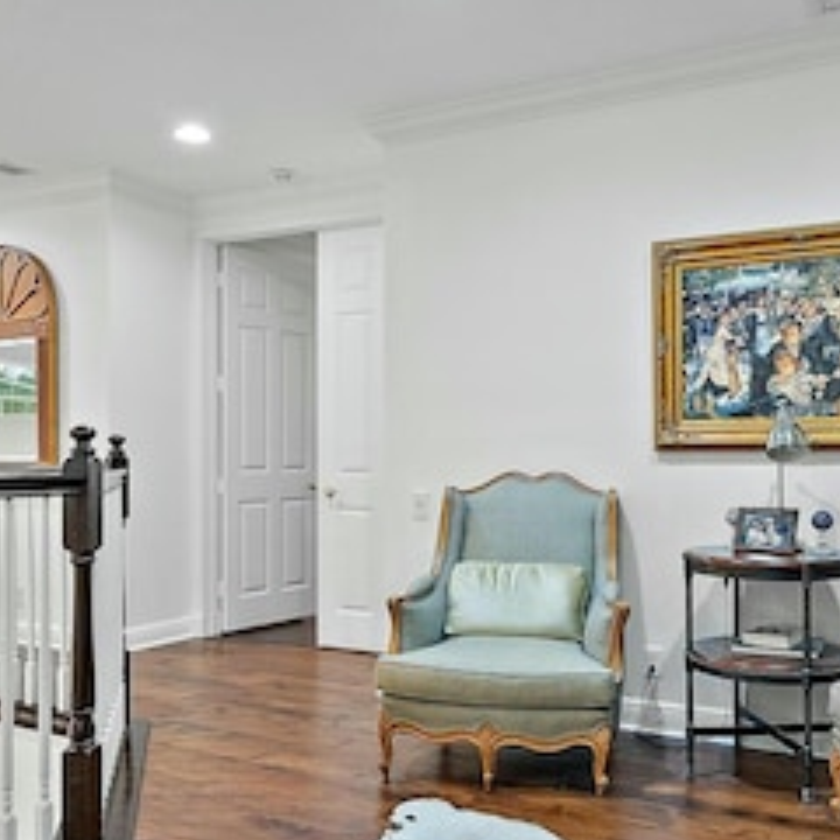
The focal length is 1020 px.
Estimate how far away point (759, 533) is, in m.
3.535
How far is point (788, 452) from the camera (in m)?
3.533
